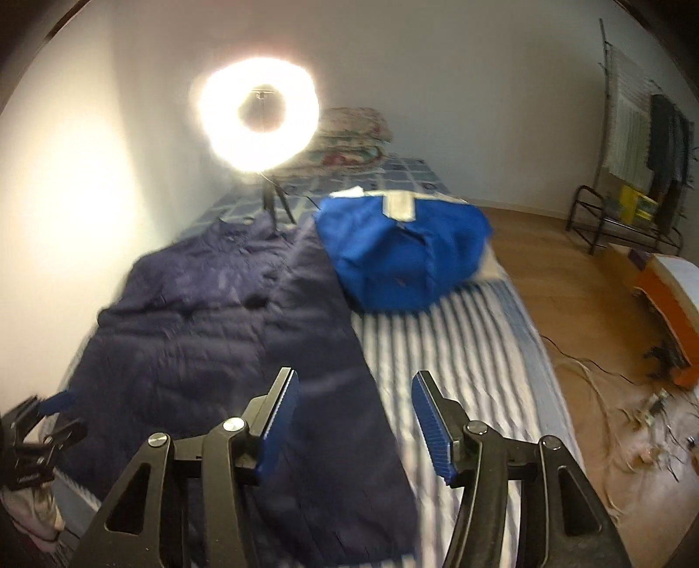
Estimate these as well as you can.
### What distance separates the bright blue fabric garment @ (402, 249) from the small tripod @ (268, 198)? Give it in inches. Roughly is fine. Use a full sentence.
distance from the bright blue fabric garment @ (402, 249) to the small tripod @ (268, 198) is roughly 16 inches

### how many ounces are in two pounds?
there are 32 ounces in two pounds.

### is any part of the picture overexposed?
yes, the glowing ring light is blown out to white, and there's a bright patch on the left wall too.

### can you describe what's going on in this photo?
a gripper is pointed at a bed with clothing and bedding spread over it, next to a pale wall. a metal rack with clothes hanging on it stands in the far corner to the right. some cables lie loose on the wood-look floor.

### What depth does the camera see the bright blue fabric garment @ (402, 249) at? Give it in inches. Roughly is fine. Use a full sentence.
In camera coordinates, the bright blue fabric garment @ (402, 249) has a depth of 17 inches.

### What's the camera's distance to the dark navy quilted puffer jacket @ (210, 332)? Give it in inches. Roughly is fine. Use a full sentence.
In this image, the depth of the dark navy quilted puffer jacket @ (210, 332) is roughly 16 inches.

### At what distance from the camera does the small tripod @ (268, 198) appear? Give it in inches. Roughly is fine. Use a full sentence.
The distance between the lens and the small tripod @ (268, 198) is 25 inches.

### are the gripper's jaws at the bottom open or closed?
they're open, with a clear gap between the two blue pads.

